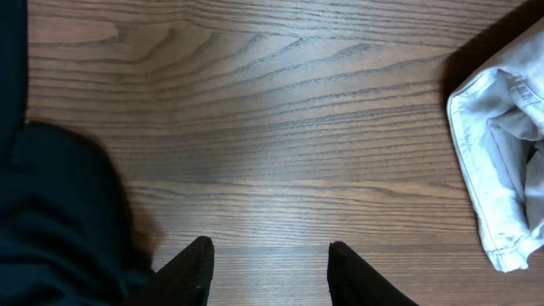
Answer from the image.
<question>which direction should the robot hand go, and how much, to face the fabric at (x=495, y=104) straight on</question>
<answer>Right by 0.188 m, up by 0.008 m</answer>
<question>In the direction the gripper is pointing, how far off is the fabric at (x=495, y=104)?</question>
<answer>0.155 m</answer>
